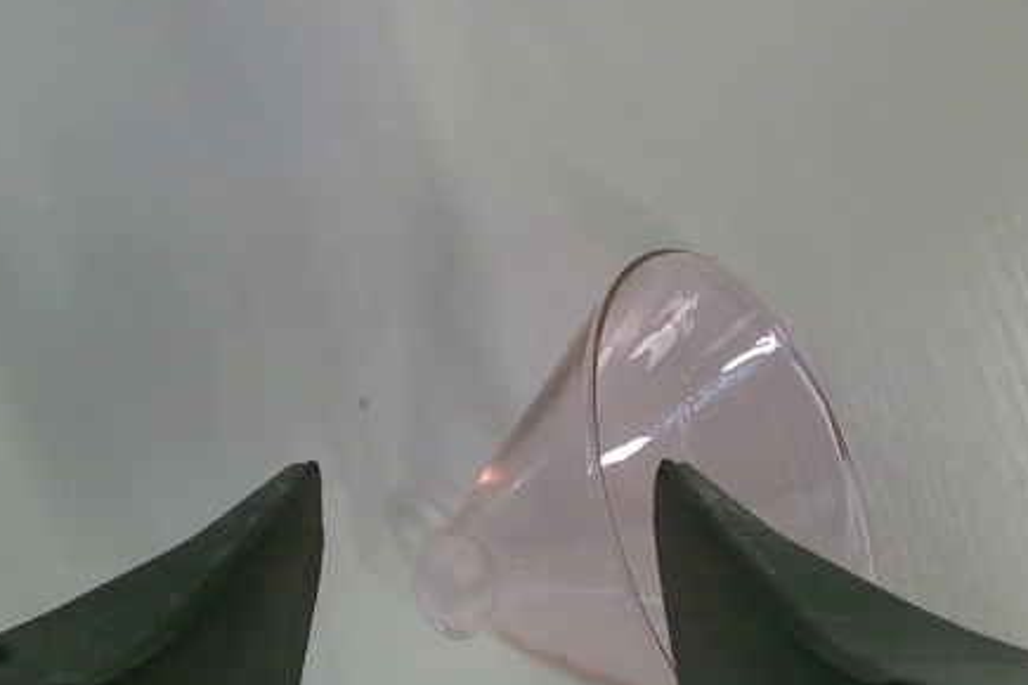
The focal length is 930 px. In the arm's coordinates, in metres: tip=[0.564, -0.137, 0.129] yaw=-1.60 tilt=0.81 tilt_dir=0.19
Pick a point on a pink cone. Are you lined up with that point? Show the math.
Pink cone: at (705, 440)
Where the gripper would land, going straight down: (581, 400)
Gap right in the picture ≈ 0.034 m
Gap up in the picture ≈ -0.011 m
Picture right, in the arm's axes = (cos(yaw), sin(yaw)) = (cos(-1.60), sin(-1.60)) = (-0.029, -1.000)
Picture up, in the arm's axes = (-sin(yaw), cos(yaw)) = (1.000, -0.029)
Move = gap right * picture right + gap up * picture up = 0.034 * (-0.029, -1.000) + (-0.011) * (1.000, -0.029) = (-0.012, -0.034) m
Goal = tip + move = (0.564, -0.137) + (-0.012, -0.034) = (0.552, -0.171) m
Distance to move = sqrt((-0.012)^2 + (-0.034)^2) = 0.036 m
Lined up (within 0.02 m)? 0.036 >= 0.02, so no
